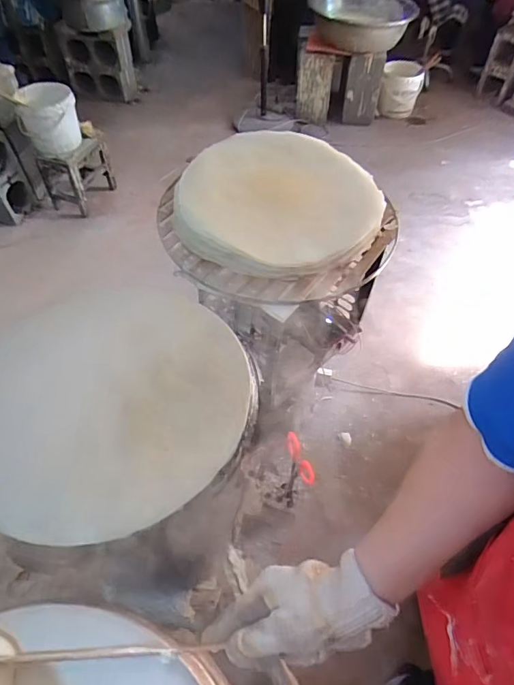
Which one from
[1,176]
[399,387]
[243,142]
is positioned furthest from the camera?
[1,176]

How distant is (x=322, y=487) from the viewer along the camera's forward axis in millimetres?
1399

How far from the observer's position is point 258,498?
875 mm

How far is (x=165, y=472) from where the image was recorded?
0.53 metres

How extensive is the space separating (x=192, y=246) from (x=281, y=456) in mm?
833

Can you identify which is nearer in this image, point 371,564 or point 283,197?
point 371,564

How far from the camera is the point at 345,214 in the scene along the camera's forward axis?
882mm

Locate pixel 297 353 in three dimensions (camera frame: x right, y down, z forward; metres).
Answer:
(0.108, 0.028, 1.209)

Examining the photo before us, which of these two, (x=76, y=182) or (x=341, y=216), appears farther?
(x=76, y=182)

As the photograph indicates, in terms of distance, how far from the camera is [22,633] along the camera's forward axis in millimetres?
434

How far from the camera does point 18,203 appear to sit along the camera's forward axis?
90.10 inches

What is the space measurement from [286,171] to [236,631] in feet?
2.59

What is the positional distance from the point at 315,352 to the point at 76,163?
168.6cm

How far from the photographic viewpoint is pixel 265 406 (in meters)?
1.16

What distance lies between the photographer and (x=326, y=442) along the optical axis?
152.7 centimetres

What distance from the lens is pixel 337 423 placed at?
1.59 metres

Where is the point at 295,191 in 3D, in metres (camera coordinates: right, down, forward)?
(0.075, -0.295, 0.886)

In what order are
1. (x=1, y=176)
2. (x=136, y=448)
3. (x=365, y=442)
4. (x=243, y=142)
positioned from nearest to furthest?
(x=136, y=448) < (x=243, y=142) < (x=365, y=442) < (x=1, y=176)

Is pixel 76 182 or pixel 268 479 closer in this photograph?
pixel 268 479

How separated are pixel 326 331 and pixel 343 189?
435 millimetres

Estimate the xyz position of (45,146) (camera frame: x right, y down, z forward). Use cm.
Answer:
(-94.8, -88.0, 203.2)

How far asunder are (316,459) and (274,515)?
0.819 ft
